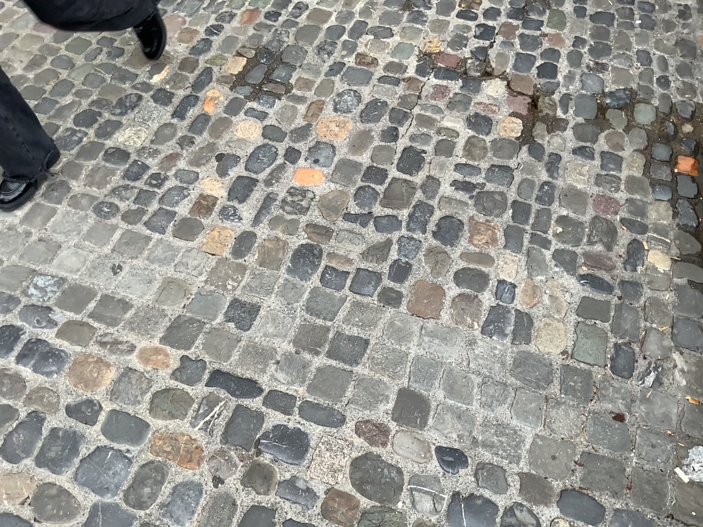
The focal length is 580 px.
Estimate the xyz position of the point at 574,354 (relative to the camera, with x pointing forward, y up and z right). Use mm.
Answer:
(1559, -241, 612)

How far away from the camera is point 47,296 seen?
1.64m

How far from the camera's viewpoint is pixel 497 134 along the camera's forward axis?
2.04 metres

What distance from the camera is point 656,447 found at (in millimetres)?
1427

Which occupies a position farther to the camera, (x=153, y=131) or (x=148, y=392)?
(x=153, y=131)

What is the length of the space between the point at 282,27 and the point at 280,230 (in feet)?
3.48

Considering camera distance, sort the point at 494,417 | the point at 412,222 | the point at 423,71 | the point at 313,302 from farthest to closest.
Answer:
the point at 423,71, the point at 412,222, the point at 313,302, the point at 494,417

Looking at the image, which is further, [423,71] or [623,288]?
[423,71]

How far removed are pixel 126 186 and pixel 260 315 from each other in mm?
674

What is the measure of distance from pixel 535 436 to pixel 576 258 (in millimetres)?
577

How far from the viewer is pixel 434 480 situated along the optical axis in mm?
1353

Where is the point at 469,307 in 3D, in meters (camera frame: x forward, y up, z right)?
(1.64, -0.12, 0.35)

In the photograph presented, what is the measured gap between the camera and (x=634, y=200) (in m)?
1.87

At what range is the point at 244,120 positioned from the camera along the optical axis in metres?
2.06

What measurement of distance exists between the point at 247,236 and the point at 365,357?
53 cm

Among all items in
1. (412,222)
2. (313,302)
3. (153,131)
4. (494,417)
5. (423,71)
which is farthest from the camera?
(423,71)

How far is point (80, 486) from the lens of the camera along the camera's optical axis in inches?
52.4

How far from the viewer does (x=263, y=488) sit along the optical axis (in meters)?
1.34

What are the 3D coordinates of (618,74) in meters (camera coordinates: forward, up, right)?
(2.24, 0.73, 1.05)

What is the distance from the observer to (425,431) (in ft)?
4.69

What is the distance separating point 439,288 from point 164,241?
833 mm

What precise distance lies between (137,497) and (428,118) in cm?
151

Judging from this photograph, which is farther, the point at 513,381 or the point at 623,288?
the point at 623,288
